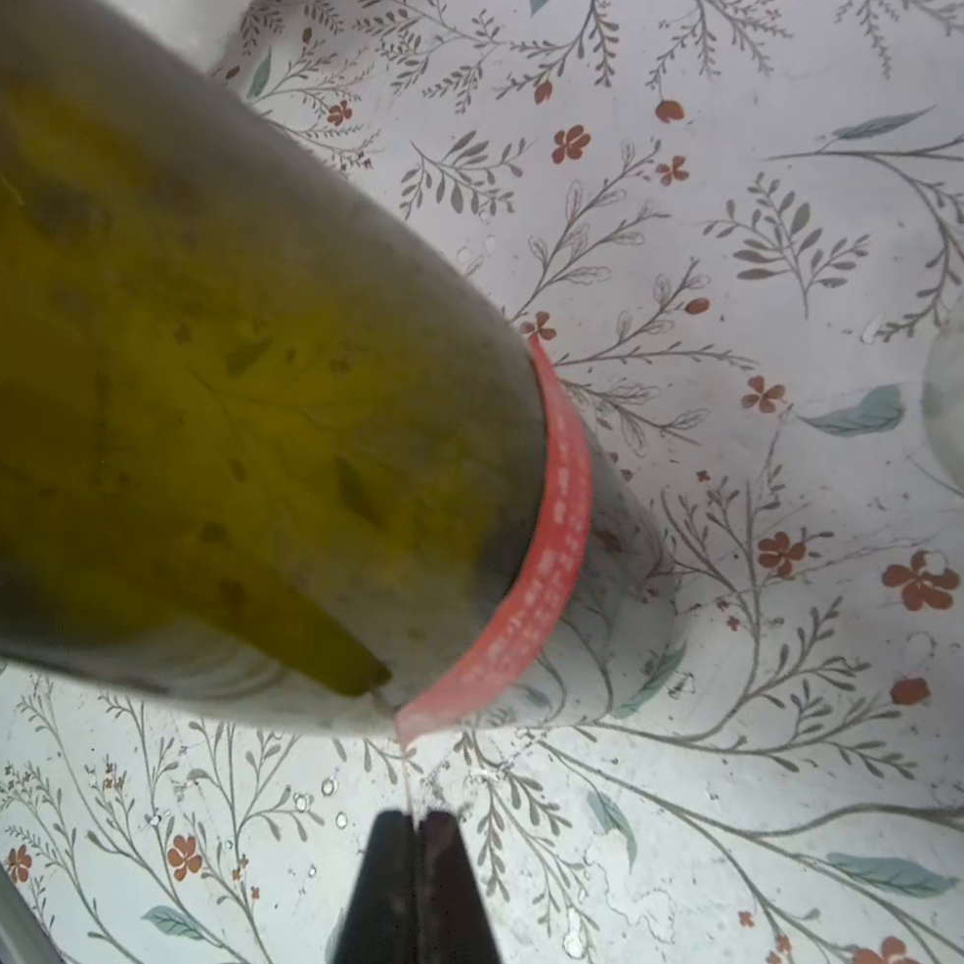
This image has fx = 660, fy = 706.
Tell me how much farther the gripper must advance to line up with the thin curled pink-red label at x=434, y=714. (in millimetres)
Looks like 18mm.
